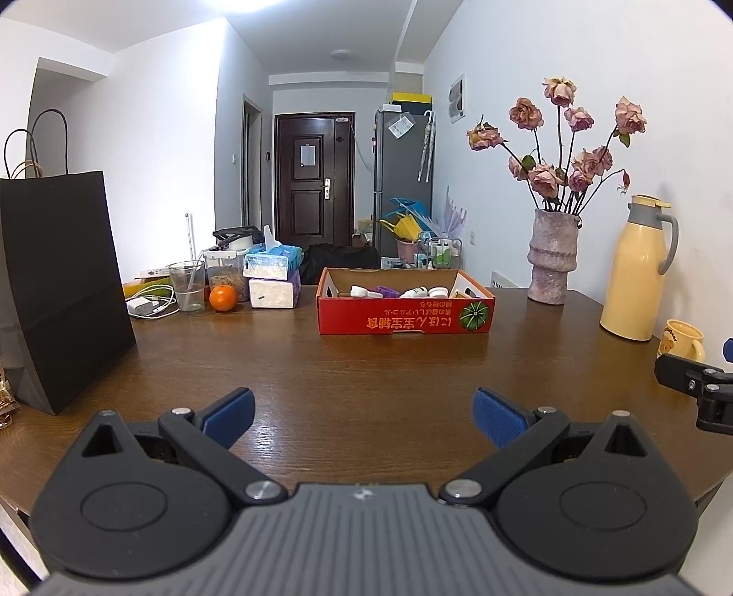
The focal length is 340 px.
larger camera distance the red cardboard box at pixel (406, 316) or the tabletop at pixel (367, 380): the red cardboard box
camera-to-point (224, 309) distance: 0.70 m
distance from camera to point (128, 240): 2.67 m
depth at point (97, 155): 2.36 m
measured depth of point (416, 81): 3.33 m
